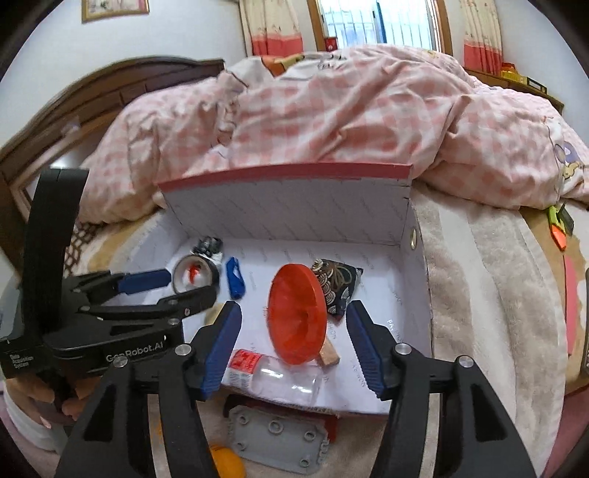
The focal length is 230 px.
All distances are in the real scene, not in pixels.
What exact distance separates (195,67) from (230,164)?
1689mm

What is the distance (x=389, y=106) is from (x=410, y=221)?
16.5cm

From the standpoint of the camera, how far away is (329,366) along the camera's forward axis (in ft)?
0.493

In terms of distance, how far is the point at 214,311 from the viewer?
0.185 metres

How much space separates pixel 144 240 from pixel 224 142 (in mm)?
213

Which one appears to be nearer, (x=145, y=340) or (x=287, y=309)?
(x=145, y=340)

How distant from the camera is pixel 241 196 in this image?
0.225m

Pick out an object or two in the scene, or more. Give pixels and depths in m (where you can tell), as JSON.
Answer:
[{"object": "red funnel", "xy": [298, 313], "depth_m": 0.157}, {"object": "patterned pouch", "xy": [339, 285], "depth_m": 0.165}, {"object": "blue clip", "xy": [234, 277], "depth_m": 0.212}, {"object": "clear bottle", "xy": [279, 378]}]

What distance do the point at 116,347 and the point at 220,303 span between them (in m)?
0.130

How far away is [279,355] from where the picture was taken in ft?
0.525

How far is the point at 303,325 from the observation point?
148 millimetres

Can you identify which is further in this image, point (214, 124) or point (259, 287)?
point (214, 124)

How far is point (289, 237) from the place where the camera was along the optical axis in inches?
9.84

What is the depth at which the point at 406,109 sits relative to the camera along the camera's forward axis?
219mm

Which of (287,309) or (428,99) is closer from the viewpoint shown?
(287,309)

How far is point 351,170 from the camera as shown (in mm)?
170

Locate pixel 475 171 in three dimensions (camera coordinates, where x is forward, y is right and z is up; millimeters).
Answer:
(211, 233, 98)

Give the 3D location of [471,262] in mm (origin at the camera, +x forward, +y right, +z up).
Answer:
(186, 187, -16)
